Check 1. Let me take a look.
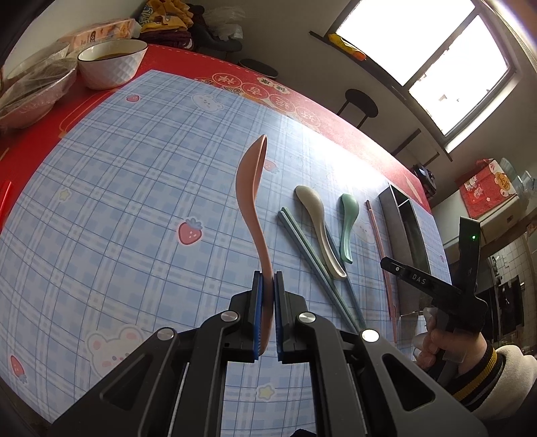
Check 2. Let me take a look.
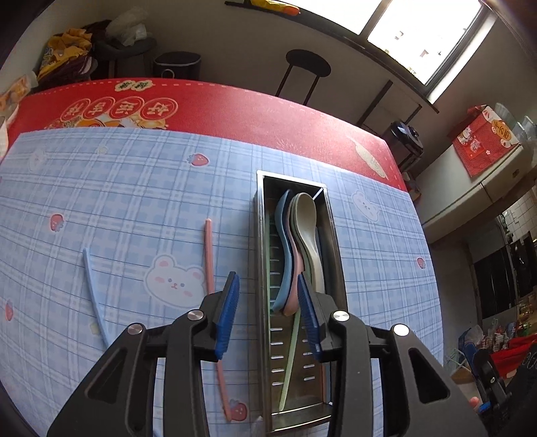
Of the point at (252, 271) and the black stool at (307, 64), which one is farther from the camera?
The black stool at (307, 64).
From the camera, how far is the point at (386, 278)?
0.28 m.
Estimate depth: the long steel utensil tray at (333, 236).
0.23 m.
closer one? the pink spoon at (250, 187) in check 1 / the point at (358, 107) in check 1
The pink spoon at (250, 187) in check 1.
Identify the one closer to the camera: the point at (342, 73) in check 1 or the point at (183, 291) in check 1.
The point at (183, 291) in check 1.
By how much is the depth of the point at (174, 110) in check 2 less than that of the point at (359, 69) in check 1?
0.60 m.
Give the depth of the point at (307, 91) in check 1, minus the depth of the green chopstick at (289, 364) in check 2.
0.92 m.
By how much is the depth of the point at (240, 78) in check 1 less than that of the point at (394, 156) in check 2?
0.58 m.
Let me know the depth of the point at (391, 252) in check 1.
0.34 m.
